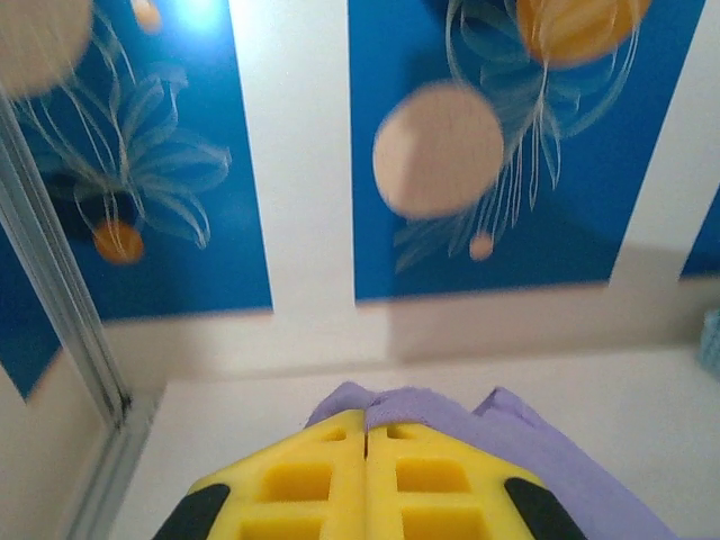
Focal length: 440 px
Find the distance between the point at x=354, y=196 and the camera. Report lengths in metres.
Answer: 0.580 meters.
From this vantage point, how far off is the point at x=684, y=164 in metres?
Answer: 0.610 meters.
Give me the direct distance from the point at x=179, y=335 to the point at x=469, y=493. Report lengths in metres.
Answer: 0.675 meters.
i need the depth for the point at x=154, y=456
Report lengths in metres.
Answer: 0.601 meters.
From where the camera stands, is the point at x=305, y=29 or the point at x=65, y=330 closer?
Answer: The point at x=305, y=29.
